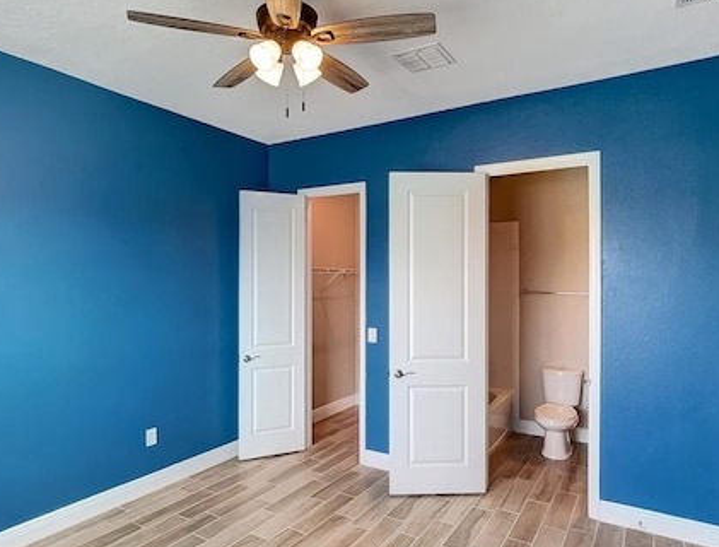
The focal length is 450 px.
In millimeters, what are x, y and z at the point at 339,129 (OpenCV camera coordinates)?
(-181, -1239, 3931)

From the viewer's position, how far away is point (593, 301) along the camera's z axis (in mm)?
2894

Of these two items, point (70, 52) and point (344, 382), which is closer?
point (70, 52)

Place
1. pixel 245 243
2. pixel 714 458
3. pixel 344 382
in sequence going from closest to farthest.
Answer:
pixel 714 458
pixel 245 243
pixel 344 382

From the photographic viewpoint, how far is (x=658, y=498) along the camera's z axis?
2.65 m

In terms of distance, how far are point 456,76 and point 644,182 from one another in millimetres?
1338

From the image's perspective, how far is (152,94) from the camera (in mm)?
3199

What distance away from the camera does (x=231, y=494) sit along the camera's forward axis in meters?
3.15

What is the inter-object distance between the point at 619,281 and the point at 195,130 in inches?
131

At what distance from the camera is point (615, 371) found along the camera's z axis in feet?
9.20

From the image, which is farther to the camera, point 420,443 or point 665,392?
point 420,443

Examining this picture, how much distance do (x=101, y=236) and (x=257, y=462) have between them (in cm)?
218

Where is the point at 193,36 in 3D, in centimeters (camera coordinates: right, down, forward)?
(-88, -125, 243)

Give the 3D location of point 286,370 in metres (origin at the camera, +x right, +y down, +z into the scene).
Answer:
(-0.67, 0.88, 3.99)

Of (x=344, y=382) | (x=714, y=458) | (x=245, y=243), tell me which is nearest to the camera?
(x=714, y=458)

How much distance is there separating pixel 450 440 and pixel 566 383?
155cm

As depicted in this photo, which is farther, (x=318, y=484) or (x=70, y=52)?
(x=318, y=484)

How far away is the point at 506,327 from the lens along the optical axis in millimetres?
4584

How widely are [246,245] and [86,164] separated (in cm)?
133

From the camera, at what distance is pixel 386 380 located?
3.67 meters

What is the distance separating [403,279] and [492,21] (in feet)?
5.40

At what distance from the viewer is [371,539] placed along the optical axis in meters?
2.59

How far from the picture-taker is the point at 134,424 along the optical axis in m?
3.14
